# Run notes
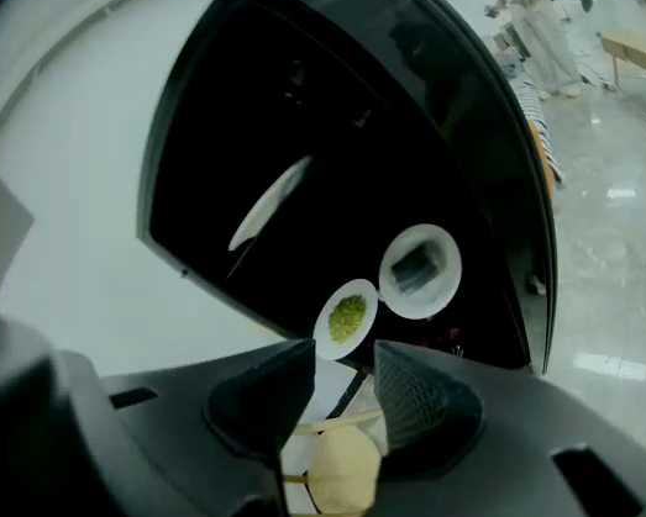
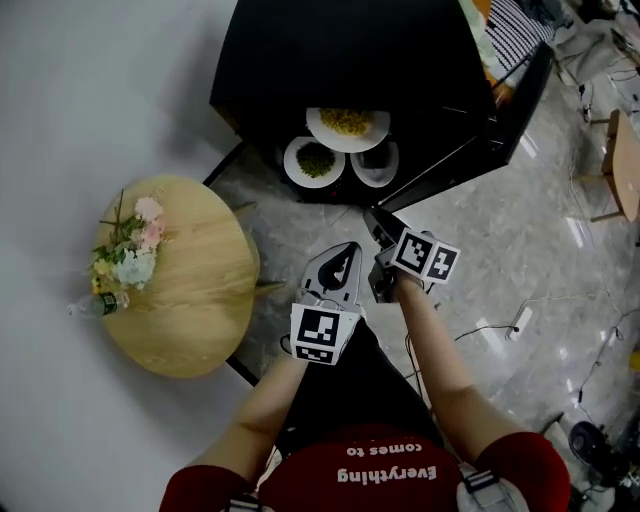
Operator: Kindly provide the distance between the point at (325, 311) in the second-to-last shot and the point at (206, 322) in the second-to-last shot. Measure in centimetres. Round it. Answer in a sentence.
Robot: The distance of the point at (325, 311) in the second-to-last shot from the point at (206, 322) in the second-to-last shot is about 56 cm.
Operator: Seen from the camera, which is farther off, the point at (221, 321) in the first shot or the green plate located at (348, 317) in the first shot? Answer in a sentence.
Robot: Ranking the point at (221, 321) in the first shot and the green plate located at (348, 317) in the first shot by depth, the farther comes out as the point at (221, 321) in the first shot.
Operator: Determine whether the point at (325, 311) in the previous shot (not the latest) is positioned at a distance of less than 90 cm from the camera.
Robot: yes
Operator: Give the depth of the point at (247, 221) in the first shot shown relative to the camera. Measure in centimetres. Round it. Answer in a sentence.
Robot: From the lens, the point at (247, 221) in the first shot shown is about 17 cm away.
